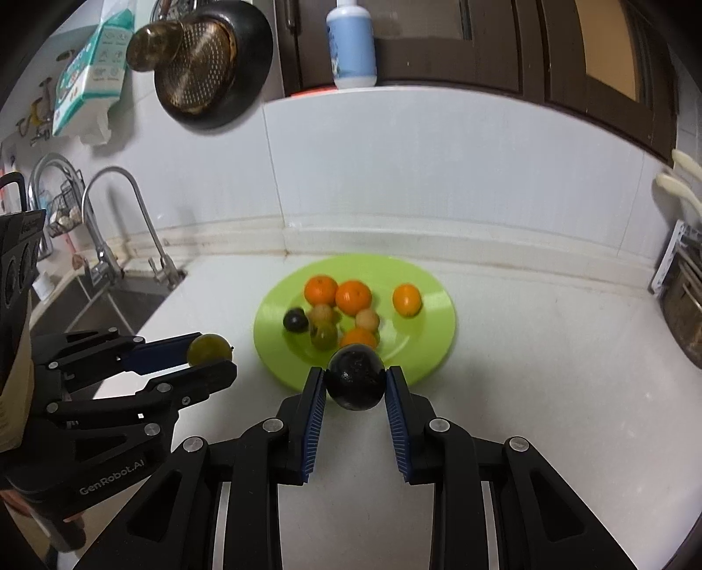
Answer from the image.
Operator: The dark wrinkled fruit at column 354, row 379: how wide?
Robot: 0.028 m
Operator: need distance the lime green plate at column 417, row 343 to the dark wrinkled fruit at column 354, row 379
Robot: 0.157 m
